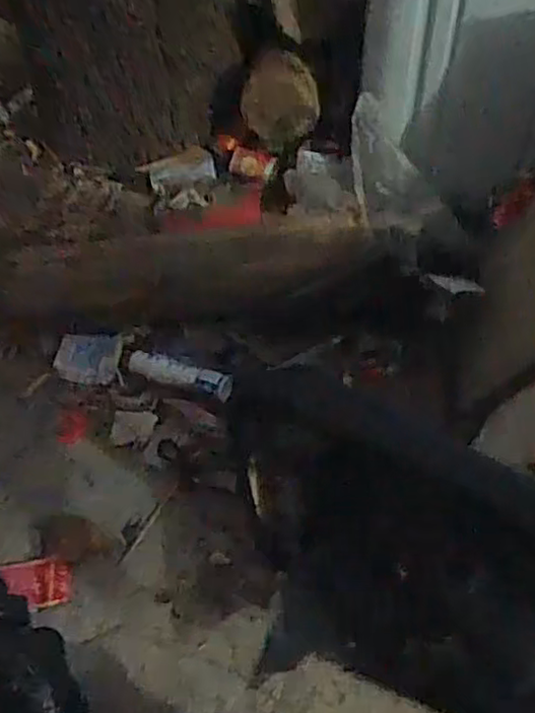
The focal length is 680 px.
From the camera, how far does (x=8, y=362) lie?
122.4 cm

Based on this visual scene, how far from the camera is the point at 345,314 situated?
1.077 m

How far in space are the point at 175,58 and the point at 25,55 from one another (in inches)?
13.29

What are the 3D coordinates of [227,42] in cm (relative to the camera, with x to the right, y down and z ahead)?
(-7.1, -58.3, 127.9)

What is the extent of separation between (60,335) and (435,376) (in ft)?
2.123

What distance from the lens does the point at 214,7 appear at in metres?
1.218

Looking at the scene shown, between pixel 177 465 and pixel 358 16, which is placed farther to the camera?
pixel 358 16

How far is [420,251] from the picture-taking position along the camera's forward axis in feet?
3.415

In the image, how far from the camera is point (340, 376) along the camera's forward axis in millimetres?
1107

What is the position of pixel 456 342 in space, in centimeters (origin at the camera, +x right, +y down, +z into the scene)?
(29.9, -2.2, 106.0)

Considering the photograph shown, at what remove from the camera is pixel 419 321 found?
106.3cm

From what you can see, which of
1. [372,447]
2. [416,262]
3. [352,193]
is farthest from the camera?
[352,193]

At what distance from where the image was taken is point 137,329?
117.3 centimetres

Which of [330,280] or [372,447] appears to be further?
[330,280]

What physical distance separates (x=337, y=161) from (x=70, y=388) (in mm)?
605

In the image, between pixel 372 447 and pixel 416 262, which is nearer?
pixel 372 447

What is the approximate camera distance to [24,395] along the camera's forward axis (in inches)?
46.81

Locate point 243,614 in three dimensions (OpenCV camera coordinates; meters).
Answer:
(-0.033, 0.364, 0.965)

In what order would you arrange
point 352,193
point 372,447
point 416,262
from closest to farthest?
point 372,447 < point 416,262 < point 352,193

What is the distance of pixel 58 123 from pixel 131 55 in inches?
10.53

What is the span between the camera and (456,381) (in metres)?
1.071

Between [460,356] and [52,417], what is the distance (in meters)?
0.678

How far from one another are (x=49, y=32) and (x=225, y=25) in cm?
34.9
